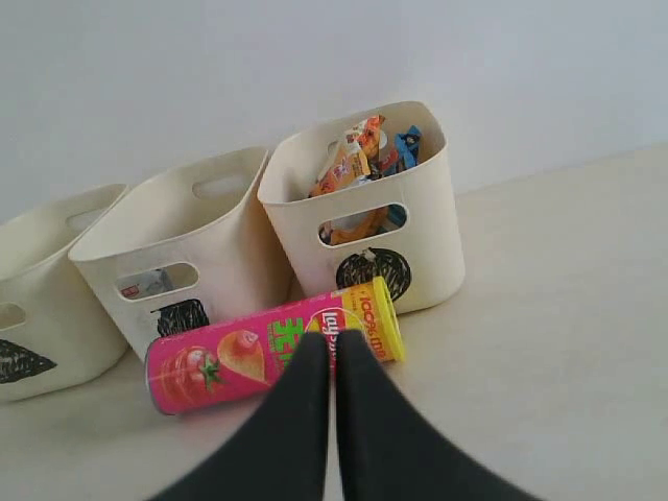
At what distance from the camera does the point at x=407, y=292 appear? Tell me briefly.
Looks like 18.6 inches.
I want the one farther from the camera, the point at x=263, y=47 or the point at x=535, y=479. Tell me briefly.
The farther one is the point at x=263, y=47.
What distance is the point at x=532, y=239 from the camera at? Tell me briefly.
Looks like 20.9 inches.
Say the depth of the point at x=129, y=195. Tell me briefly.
Approximately 23.6 inches.
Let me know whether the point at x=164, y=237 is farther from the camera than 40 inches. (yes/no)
no
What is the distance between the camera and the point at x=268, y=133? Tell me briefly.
25.4 inches from the camera.
